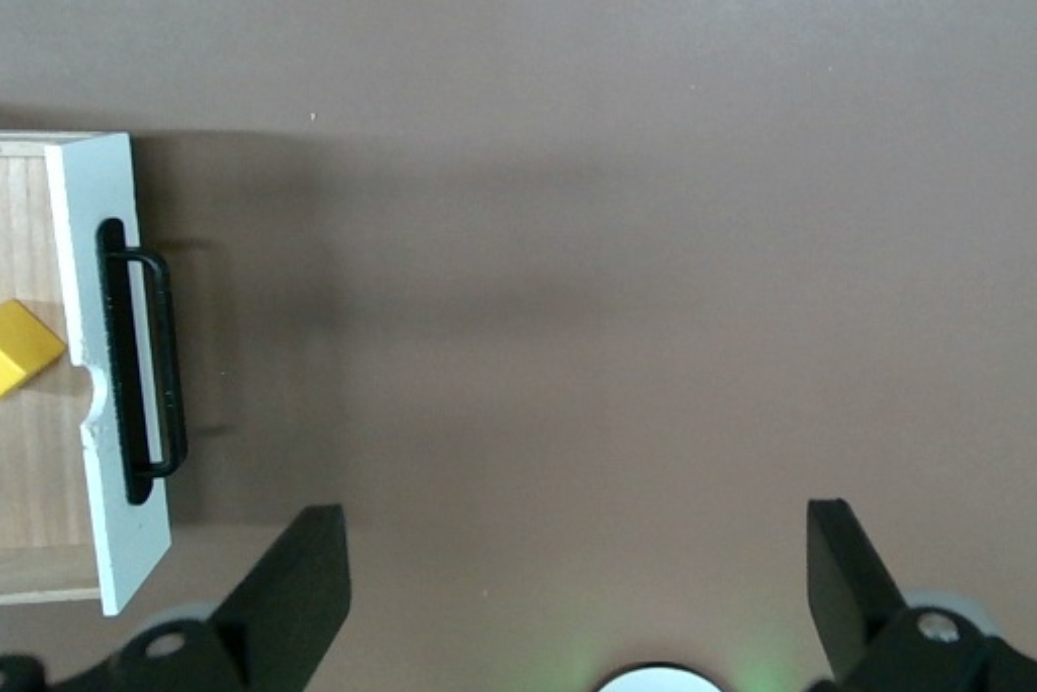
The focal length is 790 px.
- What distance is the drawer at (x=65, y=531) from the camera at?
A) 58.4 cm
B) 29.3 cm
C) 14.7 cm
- A
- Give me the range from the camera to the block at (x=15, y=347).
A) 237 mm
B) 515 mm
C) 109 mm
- B
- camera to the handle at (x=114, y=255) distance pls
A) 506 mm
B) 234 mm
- A
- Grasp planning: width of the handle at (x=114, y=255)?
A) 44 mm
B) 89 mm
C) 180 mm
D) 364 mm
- A
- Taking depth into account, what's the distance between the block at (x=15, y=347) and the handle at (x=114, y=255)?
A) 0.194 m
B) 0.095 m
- B
